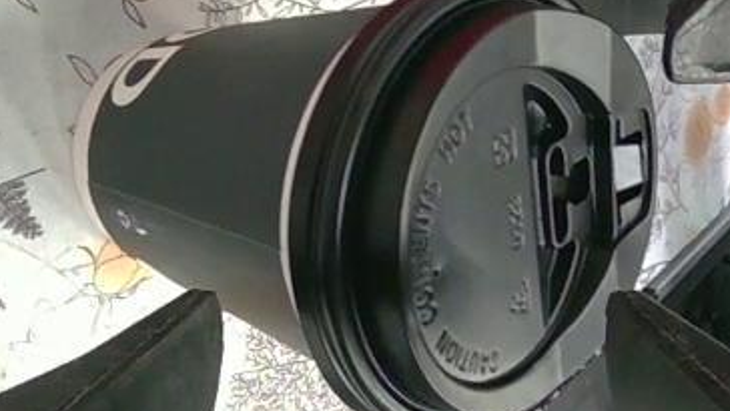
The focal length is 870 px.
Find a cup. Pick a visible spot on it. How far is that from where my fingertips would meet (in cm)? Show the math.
Where the fingertips would meet: at (416, 298), depth: about 14.9 cm
Cup: at (380, 209), depth: about 12.7 cm
Ahead = object depth - fingertip depth = 12.7 - 14.9 = -2.2 cm
Right of the fingertips: about -0.5 cm
Down from the fingertips: about -1.6 cm
Distance = sqrt(ahead^2 + right^2 + down^2) = sqrt((-2.2)^2 + (-0.5)^2 + (-1.6)^2) = 2.8 cm
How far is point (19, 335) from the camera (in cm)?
21.1
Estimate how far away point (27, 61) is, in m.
0.20
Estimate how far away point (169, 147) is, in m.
0.16
